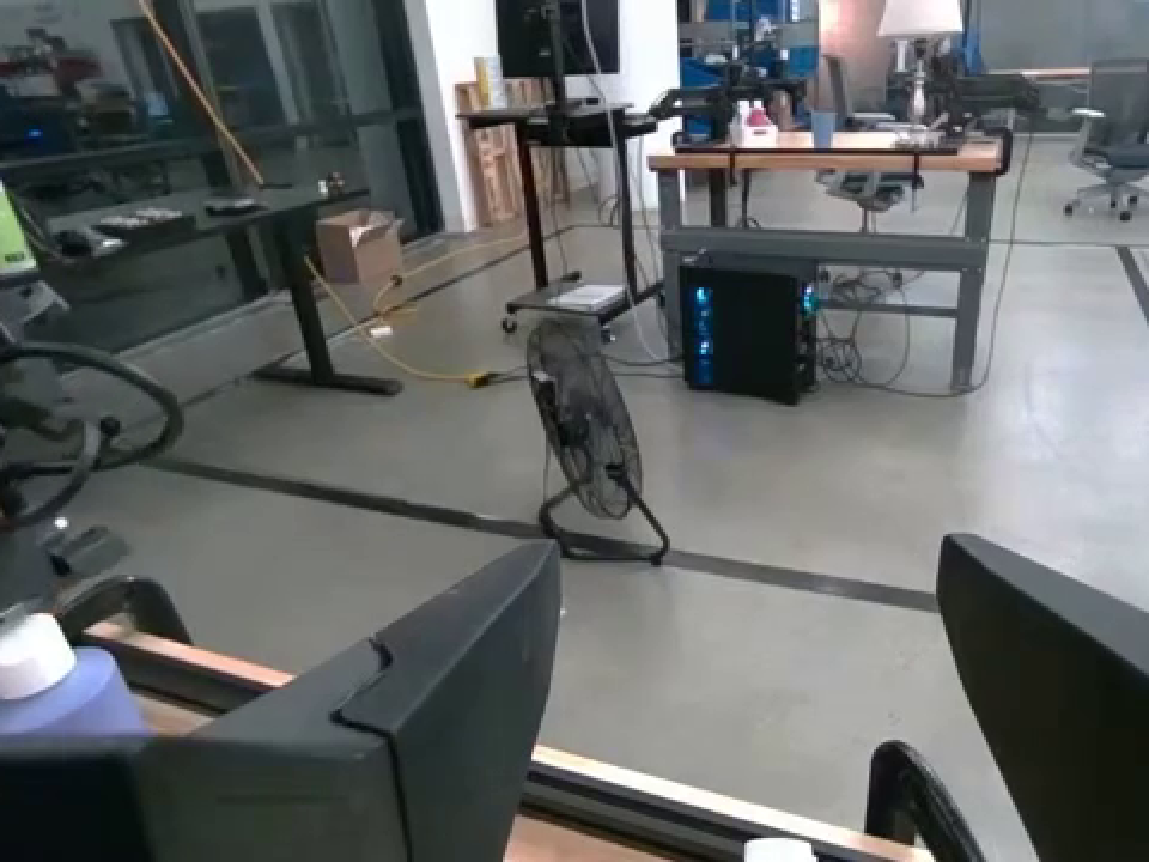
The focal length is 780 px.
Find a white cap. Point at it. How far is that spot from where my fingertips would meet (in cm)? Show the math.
Where the fingertips would meet: pixel (765, 562), depth ≈ 10.9 cm
White cap: pixel (22, 654), depth ≈ 30.7 cm
Ahead = object depth - fingertip depth = 30.7 - 10.9 = 19.8 cm
Right of the fingertips ≈ -27.8 cm
Down from the fingertips ≈ 7.1 cm
Distance = sqrt(ahead^2 + right^2 + down^2) = sqrt(19.8^2 + (-27.8)^2 + 7.1^2) = 34.9 cm
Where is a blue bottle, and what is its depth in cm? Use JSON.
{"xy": [61, 695], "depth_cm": 31.4}
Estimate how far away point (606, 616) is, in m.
1.850
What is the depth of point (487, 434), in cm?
274.6
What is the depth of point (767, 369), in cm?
284.6
